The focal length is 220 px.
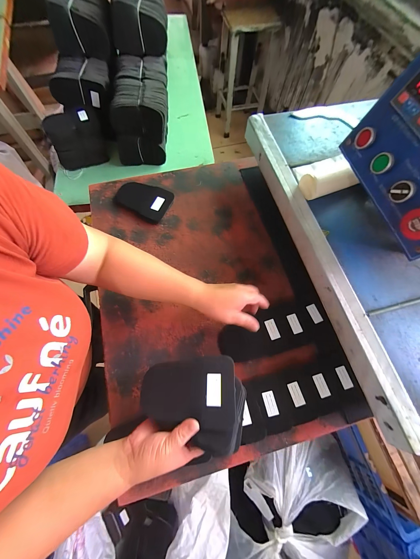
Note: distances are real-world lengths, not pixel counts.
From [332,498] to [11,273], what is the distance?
105.1 centimetres

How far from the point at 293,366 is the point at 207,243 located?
34.0 cm

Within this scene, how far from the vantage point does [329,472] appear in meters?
0.759

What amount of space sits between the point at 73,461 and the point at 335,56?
6.049ft

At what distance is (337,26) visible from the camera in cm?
107.1

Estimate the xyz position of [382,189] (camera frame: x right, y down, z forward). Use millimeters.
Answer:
(262, -137, 327)

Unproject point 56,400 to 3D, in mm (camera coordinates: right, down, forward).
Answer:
(-181, 143, 255)

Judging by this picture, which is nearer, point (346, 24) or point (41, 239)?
point (41, 239)

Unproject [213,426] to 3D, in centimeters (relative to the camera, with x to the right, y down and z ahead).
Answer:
(0.5, 20.3, 29.7)

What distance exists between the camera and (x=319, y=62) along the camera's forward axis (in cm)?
124.5

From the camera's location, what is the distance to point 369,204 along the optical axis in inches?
17.67

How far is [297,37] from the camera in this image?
133.5cm

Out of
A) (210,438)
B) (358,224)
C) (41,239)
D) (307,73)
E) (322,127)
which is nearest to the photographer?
(41,239)

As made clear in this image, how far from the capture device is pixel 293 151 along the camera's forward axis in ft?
1.630

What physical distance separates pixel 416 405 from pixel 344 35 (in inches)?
61.94

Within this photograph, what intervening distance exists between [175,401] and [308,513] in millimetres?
826

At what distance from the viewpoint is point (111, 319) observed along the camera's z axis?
0.471 meters

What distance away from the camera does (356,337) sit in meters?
0.347

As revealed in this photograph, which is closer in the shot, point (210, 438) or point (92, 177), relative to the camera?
point (210, 438)

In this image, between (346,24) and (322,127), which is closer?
(322,127)

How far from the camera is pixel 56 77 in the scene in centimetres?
59.5

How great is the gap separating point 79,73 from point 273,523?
1458 millimetres

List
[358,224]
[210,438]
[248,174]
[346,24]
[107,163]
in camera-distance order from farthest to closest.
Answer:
[346,24] > [107,163] > [248,174] > [358,224] > [210,438]
